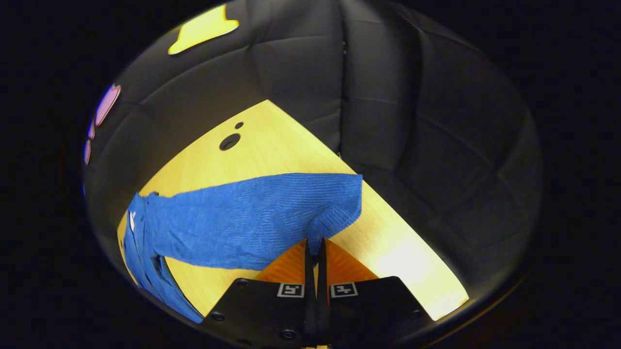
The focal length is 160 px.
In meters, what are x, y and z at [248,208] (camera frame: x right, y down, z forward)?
(-0.079, 0.042, 0.179)

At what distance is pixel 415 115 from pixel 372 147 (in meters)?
0.243

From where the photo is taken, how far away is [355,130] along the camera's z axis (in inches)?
22.01

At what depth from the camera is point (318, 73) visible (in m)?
0.371

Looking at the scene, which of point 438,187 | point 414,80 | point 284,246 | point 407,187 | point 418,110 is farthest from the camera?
point 407,187

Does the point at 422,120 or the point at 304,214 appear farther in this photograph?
the point at 422,120

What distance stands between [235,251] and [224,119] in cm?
39.7

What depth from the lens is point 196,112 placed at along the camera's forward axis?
0.946 ft

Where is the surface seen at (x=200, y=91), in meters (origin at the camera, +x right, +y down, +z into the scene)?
(-0.277, -0.248, 0.249)

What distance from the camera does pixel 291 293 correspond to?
0.165 ft

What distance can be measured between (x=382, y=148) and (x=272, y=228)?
21.53 inches

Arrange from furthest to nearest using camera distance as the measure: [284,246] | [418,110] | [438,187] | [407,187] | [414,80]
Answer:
[407,187], [438,187], [418,110], [414,80], [284,246]

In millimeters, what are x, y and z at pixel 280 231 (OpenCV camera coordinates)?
(-34, 65, 155)

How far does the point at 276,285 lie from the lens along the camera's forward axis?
5.6 cm

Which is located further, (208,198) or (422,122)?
(422,122)

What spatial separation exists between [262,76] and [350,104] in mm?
313

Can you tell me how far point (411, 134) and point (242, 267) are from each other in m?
0.576

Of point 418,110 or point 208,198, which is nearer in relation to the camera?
point 208,198

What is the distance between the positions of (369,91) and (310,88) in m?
0.188

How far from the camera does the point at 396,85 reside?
32.9 centimetres

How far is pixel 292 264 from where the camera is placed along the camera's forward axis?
0.276 feet

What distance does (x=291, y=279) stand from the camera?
67 mm

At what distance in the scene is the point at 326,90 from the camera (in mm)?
440
